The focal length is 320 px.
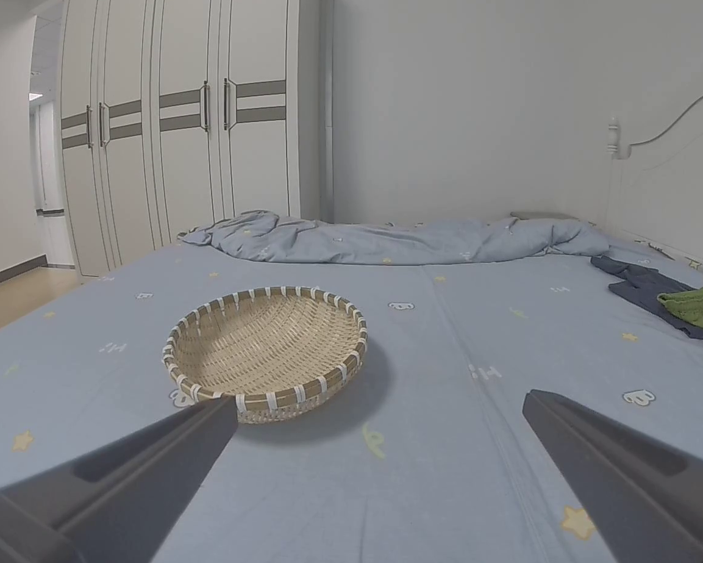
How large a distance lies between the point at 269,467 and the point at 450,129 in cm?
188.4

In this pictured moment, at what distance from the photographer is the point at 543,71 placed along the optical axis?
57.90 inches

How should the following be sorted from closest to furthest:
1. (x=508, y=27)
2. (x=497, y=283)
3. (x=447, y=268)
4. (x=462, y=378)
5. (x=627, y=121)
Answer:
(x=462, y=378) → (x=497, y=283) → (x=447, y=268) → (x=627, y=121) → (x=508, y=27)

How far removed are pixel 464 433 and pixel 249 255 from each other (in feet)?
2.626

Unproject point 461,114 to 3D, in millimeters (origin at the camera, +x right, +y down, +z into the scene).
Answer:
(644, -988, 1641)

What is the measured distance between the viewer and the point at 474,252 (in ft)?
2.972

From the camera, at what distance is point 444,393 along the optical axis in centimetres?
39.9

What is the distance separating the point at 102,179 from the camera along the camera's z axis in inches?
57.22

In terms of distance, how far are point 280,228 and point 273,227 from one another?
0.037 m

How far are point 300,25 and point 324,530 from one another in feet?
5.414

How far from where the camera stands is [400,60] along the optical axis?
156.1 cm

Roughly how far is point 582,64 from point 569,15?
43.0cm

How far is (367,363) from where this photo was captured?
0.468m

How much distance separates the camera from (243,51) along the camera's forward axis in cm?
118.0

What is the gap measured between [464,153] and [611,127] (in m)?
0.843

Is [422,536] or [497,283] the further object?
[497,283]

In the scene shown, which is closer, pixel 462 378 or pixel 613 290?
pixel 462 378

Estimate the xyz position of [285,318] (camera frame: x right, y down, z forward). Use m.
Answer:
(-0.113, 0.063, 0.541)

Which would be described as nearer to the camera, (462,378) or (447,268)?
(462,378)

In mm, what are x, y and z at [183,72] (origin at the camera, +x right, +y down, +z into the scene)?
(-831, -975, 1228)

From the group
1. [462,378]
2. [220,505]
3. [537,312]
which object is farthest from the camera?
[537,312]

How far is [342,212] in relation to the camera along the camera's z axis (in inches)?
75.71

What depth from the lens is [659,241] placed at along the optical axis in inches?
36.24
